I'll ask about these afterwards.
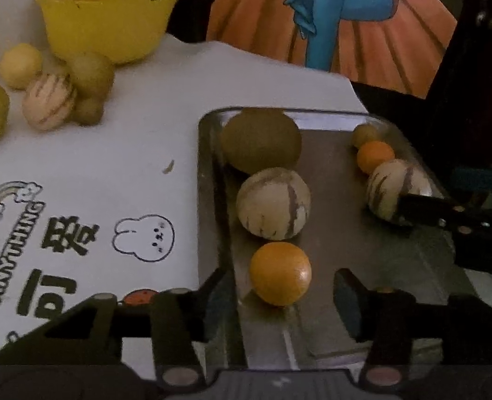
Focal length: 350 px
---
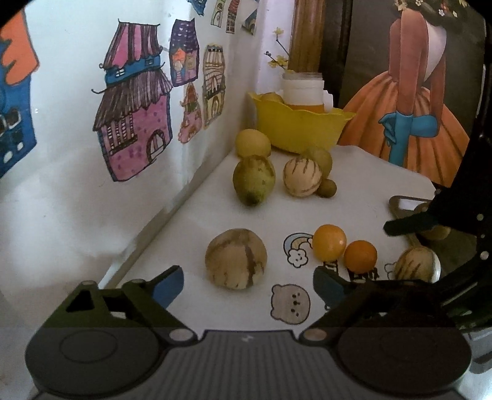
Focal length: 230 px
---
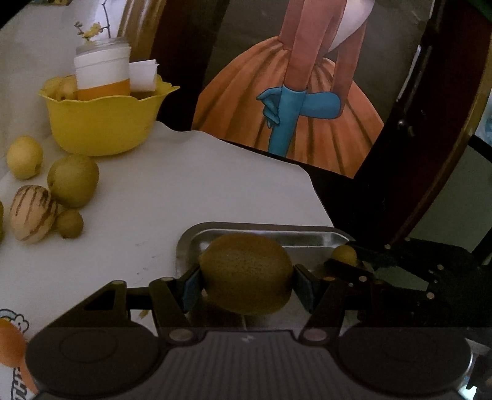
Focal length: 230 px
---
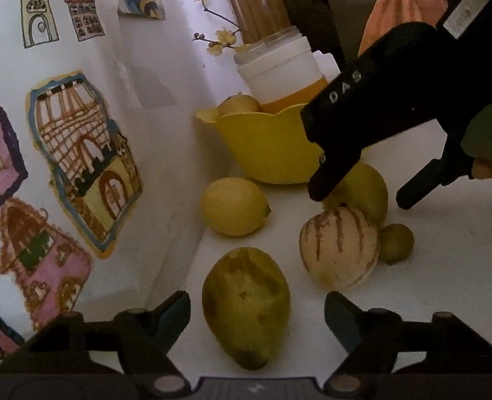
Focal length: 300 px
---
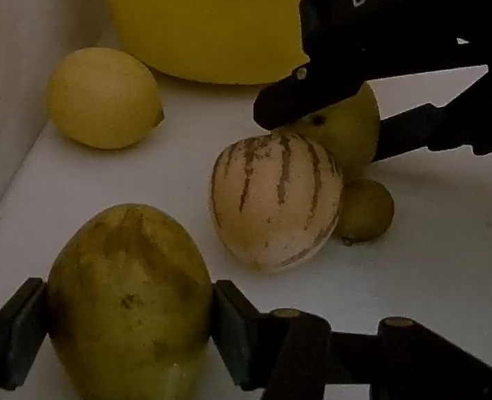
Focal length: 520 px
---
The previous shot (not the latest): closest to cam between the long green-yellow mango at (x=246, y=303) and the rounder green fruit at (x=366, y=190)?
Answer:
the long green-yellow mango
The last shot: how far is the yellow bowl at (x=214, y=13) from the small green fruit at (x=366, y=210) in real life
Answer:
0.137 meters
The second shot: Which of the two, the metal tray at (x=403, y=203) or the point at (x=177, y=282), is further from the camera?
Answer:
the metal tray at (x=403, y=203)
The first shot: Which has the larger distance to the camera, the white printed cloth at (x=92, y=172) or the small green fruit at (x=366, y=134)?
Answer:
the small green fruit
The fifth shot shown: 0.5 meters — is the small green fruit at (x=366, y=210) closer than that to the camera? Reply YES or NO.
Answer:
YES
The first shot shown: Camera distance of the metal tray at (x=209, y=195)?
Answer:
0.234 meters
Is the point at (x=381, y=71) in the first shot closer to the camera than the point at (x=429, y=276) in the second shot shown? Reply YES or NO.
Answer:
NO
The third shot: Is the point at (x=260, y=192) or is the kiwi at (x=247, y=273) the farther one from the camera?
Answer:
the point at (x=260, y=192)
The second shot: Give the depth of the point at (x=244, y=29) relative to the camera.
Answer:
0.290 meters
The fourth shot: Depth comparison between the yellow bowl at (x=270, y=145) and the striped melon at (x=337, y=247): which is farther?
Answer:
the yellow bowl
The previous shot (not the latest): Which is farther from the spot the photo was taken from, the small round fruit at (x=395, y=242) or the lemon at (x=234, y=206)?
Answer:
the lemon
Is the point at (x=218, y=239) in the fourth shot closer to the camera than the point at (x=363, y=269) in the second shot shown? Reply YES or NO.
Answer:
NO
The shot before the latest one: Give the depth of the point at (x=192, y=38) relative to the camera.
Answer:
0.371 meters
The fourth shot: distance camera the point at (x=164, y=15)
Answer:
0.305 meters
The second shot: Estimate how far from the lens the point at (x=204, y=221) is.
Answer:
0.235 meters
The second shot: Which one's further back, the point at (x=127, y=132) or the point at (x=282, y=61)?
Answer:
the point at (x=282, y=61)
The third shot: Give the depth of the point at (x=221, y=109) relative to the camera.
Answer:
0.592 meters
